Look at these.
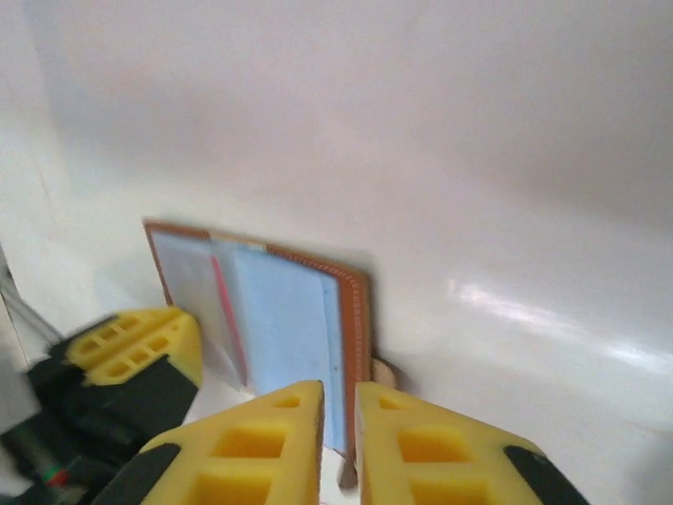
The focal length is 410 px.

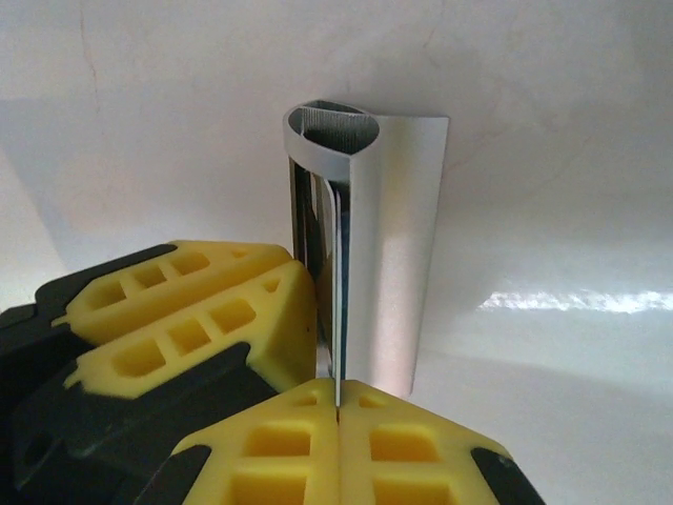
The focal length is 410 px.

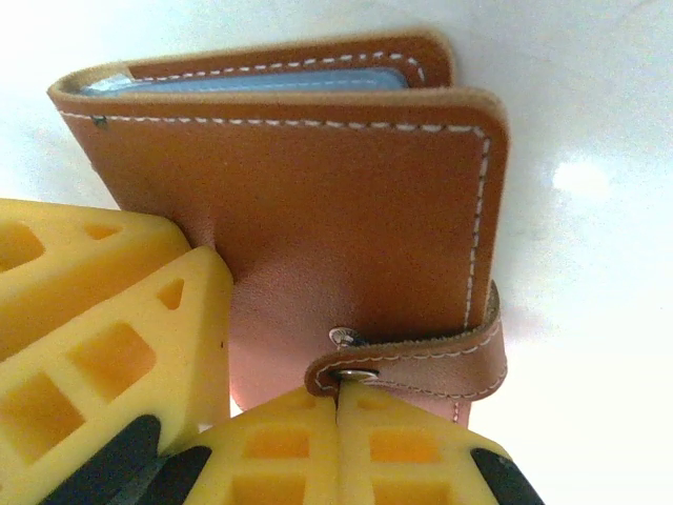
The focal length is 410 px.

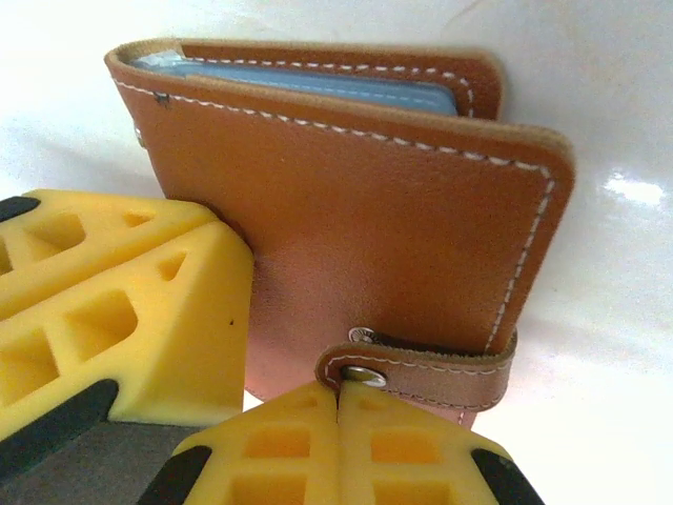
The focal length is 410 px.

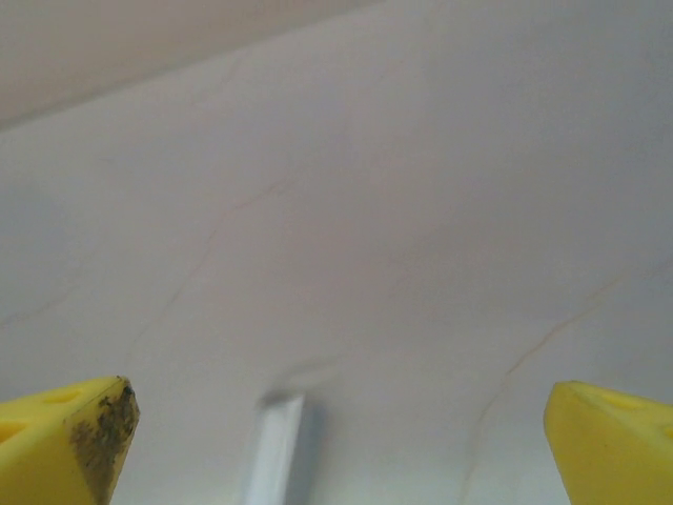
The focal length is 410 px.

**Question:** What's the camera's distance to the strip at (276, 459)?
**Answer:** roughly 26.5 centimetres

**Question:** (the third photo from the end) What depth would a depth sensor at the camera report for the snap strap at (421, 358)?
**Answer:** roughly 7.6 centimetres

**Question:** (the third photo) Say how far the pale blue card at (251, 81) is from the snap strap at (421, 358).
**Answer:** roughly 5.6 centimetres

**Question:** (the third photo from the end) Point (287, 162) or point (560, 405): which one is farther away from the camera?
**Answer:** point (560, 405)

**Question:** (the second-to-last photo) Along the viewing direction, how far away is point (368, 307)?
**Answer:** roughly 7.9 centimetres

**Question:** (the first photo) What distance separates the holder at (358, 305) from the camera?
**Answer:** roughly 16.5 centimetres

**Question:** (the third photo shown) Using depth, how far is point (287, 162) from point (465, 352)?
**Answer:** roughly 4.5 centimetres

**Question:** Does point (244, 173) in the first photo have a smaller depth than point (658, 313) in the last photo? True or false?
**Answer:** true

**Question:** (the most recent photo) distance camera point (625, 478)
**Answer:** roughly 7.0 centimetres

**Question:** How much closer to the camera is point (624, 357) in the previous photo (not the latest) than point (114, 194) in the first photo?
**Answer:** 19.9 centimetres

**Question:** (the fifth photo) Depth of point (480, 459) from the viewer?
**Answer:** roughly 24.1 centimetres

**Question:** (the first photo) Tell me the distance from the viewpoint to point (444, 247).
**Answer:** roughly 14.3 centimetres

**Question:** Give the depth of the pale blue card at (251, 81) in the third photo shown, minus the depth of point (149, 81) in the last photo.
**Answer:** -45.4 centimetres

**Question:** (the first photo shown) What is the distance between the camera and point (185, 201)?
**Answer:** roughly 23.0 centimetres

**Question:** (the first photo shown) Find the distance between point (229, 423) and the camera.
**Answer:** roughly 7.1 centimetres

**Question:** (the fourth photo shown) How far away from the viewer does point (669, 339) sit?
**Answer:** roughly 7.4 centimetres

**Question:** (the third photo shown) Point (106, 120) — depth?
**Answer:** roughly 7.3 centimetres

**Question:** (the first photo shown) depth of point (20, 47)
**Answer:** roughly 29.1 centimetres

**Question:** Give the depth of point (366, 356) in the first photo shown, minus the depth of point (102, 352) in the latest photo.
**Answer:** -17.5 centimetres

